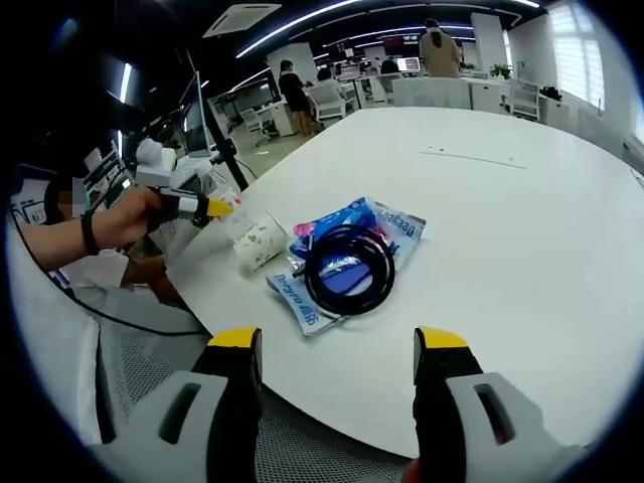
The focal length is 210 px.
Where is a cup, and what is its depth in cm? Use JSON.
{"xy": [258, 243], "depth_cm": 30.4}
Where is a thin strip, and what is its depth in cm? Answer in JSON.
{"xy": [473, 158], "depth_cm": 41.2}
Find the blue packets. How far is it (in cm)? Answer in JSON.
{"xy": [357, 219], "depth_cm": 28.8}
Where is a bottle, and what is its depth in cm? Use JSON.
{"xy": [239, 215], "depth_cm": 35.4}
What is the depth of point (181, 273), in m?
0.388
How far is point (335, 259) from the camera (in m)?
0.274
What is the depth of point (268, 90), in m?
4.369
